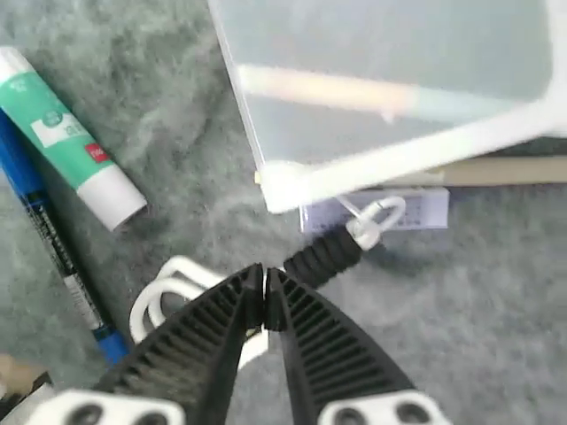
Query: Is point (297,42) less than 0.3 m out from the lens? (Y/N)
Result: Y.
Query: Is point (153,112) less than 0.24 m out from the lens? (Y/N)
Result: Y.
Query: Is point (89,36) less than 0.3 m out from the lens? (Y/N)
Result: Y.
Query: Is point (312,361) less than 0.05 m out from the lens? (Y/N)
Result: N.
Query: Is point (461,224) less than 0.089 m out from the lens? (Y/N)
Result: N.
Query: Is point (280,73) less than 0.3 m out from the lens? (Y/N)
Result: Y.
